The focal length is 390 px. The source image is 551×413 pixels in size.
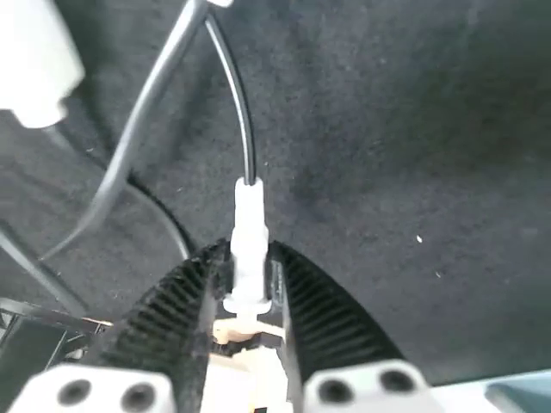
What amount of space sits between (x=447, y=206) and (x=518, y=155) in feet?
0.090

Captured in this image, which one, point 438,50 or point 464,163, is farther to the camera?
point 464,163

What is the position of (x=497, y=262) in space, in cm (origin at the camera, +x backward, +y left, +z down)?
(-15.2, -8.8, 2.4)

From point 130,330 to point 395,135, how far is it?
9.0 centimetres

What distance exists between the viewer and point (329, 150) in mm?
124

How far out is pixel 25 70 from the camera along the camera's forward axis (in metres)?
0.099

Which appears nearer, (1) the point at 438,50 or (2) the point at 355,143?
(1) the point at 438,50

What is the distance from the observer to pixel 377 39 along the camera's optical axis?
97 mm

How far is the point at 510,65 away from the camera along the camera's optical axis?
98 mm

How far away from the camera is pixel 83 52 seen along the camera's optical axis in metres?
0.111

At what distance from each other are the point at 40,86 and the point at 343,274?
0.131 m

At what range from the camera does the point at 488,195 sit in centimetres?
12.8

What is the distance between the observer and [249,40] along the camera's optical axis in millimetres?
102

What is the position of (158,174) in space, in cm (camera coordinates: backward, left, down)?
(-14.3, 4.1, -1.0)

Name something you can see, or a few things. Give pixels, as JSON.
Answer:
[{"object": "held plug", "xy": [250, 219]}]

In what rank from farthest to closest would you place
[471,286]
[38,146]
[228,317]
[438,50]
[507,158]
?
[228,317] → [471,286] → [38,146] → [507,158] → [438,50]

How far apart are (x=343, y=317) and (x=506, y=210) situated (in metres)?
0.075

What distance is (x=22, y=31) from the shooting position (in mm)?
92
